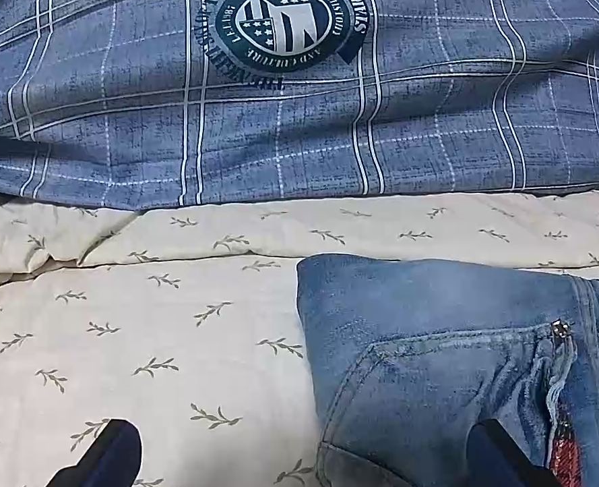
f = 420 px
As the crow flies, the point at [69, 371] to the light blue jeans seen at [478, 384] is 21.9 cm.
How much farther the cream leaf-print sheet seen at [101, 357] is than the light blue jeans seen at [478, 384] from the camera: 7.5 cm.
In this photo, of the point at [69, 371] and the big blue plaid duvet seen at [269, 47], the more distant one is the big blue plaid duvet seen at [269, 47].
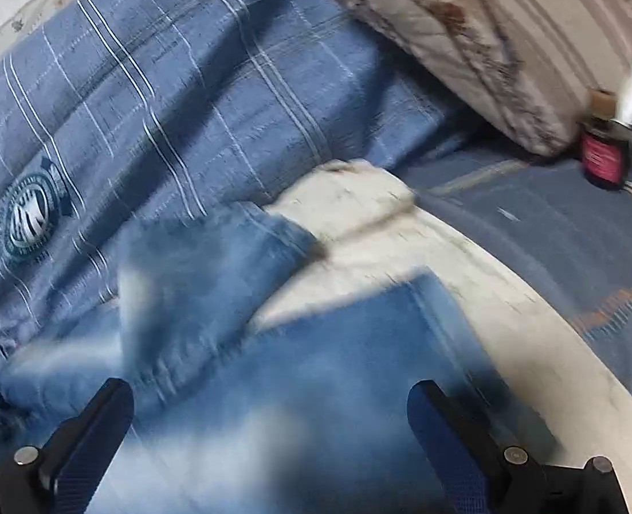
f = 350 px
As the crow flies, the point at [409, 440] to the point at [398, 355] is 5.2 cm.
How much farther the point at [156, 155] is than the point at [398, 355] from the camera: 19.3 cm.
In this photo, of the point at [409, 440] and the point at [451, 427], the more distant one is the point at [409, 440].
